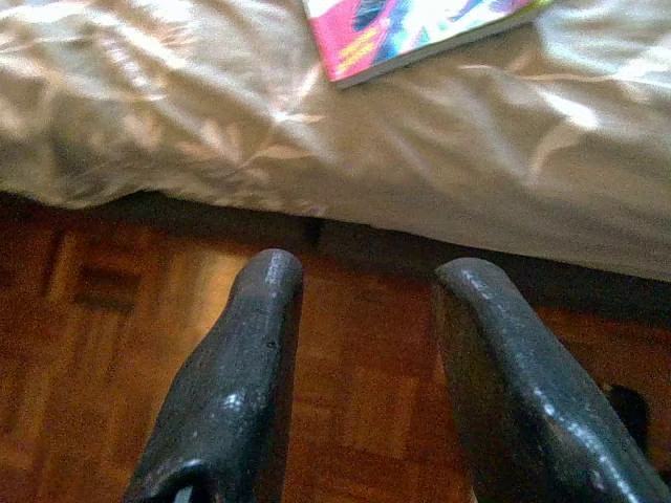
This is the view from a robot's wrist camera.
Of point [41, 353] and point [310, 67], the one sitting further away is point [41, 353].
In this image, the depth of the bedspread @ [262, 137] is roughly 0.310 m.
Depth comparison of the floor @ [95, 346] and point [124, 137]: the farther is the floor @ [95, 346].
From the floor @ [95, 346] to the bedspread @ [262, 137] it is 0.706 m.
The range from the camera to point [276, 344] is 0.066 m.
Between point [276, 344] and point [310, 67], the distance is 0.271 m.
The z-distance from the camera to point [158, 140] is 0.330 m.
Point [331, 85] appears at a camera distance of 0.293 m.
